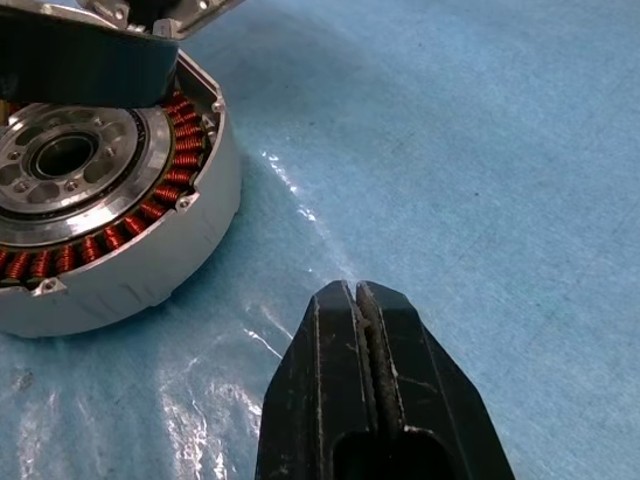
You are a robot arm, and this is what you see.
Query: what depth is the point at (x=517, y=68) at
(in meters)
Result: 0.166
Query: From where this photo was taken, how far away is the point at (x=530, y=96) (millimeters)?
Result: 158
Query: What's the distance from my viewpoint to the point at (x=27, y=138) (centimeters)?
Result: 12.3
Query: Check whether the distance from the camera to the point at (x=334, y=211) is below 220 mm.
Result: yes
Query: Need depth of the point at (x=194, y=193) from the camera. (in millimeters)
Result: 111
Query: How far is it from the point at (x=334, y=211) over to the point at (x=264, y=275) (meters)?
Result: 0.028
